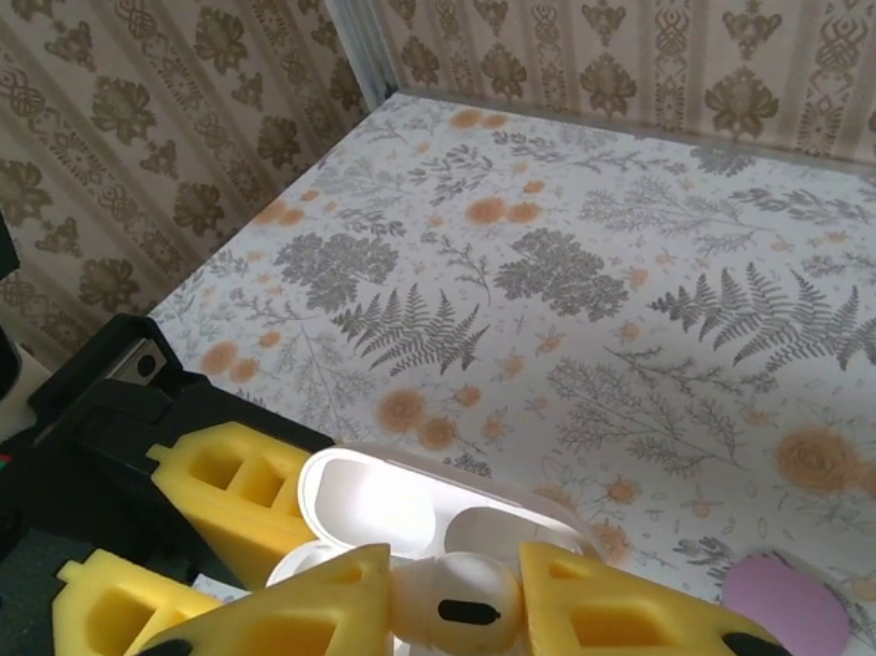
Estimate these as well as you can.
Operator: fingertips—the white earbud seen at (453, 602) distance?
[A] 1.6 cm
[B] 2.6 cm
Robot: A
